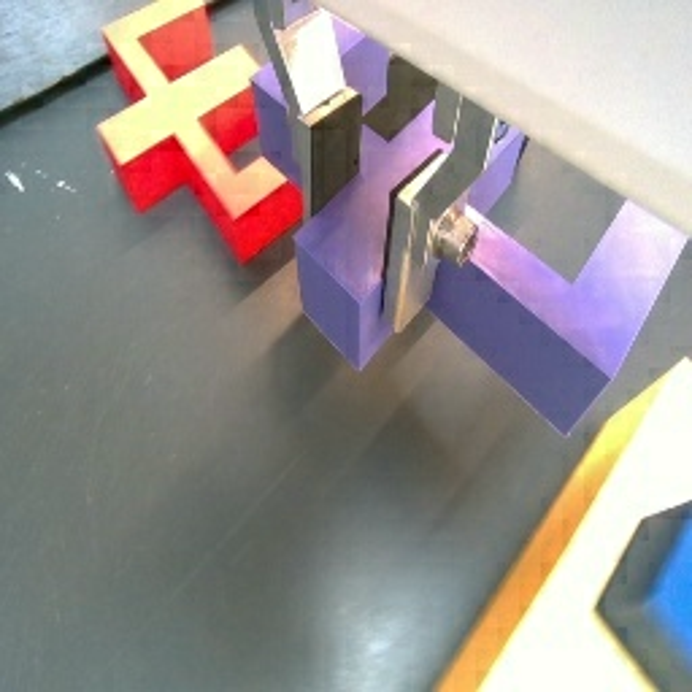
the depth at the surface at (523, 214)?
I'd estimate 0.285 meters.
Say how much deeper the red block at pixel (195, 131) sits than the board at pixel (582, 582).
The red block at pixel (195, 131) is farther by 0.098 meters.
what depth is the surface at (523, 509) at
It's about 0.211 meters away.
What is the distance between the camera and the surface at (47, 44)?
That's 0.281 meters.
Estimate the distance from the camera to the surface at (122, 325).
That's 0.231 meters.
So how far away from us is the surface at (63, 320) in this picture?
0.229 meters from the camera.
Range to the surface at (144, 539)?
It's roughly 0.193 meters from the lens.
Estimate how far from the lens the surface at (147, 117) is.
0.248 meters from the camera.
